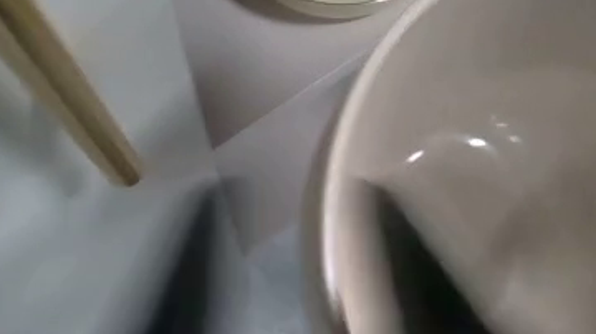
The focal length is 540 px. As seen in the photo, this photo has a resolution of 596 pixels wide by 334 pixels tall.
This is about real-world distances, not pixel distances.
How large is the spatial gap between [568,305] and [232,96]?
0.224 m

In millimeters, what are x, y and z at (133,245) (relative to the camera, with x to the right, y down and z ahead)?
(-94, 45, 300)

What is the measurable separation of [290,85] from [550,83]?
0.643ft

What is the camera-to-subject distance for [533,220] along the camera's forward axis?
17.2cm

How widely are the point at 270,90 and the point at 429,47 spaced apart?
207mm

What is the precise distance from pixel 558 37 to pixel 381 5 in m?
0.211

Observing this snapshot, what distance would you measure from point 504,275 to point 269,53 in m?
0.220

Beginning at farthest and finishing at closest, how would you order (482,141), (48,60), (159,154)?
1. (159,154)
2. (482,141)
3. (48,60)

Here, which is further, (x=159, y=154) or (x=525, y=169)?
(x=159, y=154)

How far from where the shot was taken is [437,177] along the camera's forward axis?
0.165 m

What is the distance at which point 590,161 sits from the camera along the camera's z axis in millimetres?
171

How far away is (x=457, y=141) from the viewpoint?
16.8 cm

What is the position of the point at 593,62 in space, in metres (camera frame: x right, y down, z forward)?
(0.082, -0.029, 0.160)

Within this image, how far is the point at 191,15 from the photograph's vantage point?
1.135ft

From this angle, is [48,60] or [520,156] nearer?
[48,60]

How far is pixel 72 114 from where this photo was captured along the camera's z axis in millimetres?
123

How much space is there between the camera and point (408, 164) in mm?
162

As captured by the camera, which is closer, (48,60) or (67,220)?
(48,60)

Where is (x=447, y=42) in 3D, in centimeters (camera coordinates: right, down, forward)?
(3.7, -3.1, 14.4)

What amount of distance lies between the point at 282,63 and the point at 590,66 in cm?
20.8

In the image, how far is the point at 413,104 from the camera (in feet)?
0.506

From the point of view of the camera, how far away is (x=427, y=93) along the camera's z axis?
0.156 metres

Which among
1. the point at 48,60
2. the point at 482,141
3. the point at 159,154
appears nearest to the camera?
the point at 48,60
